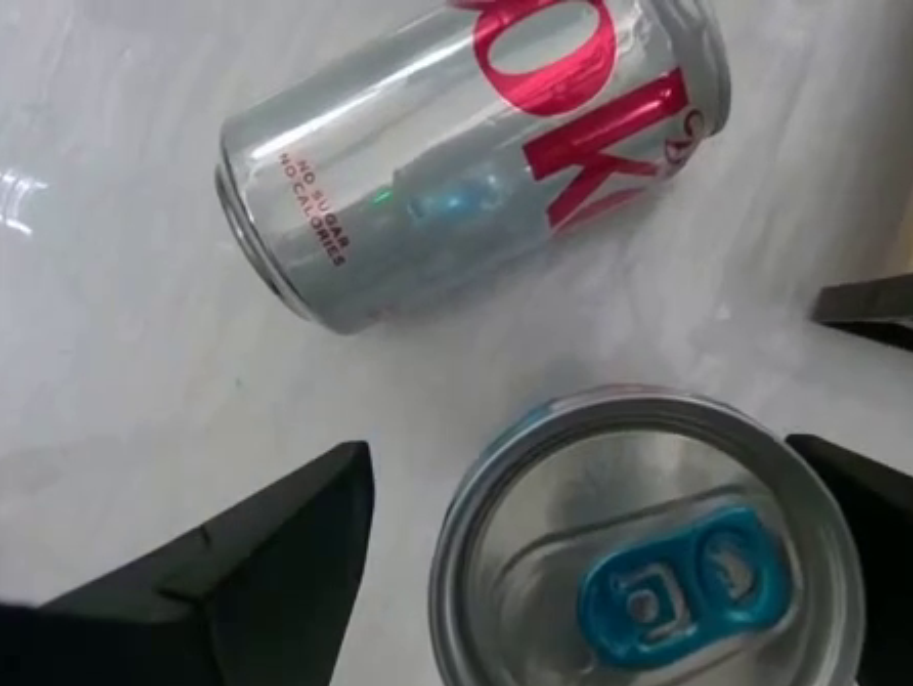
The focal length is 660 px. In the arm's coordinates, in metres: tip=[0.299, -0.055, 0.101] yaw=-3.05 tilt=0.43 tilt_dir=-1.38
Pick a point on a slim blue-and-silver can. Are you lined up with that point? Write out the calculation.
Slim blue-and-silver can: at (651, 564)
Where the gripper would land: (574, 481)
Offset right in the image ≈ 0.007 m
Offset up in the image ≈ -0.007 m
Image right, in the arm's axes = (cos(yaw), sin(yaw)) = (cos(-3.05), sin(-3.05)) = (-0.996, -0.091)
Image up, in the arm's axes = (-sin(yaw), cos(yaw)) = (0.091, -0.996)
Move = offset right × image right + offset up × image up = 0.007 × (-0.996, -0.091) + (-0.007) × (0.091, -0.996) = (-0.008, 0.006) m
New position = tip + move = (0.299, -0.055) + (-0.008, 0.006) = (0.291, -0.049) m
Distance to move = √((-0.008)² + 0.006²) = 0.010 m
Lined up (within 0.02 m)? 0.010 < 0.02, so yes
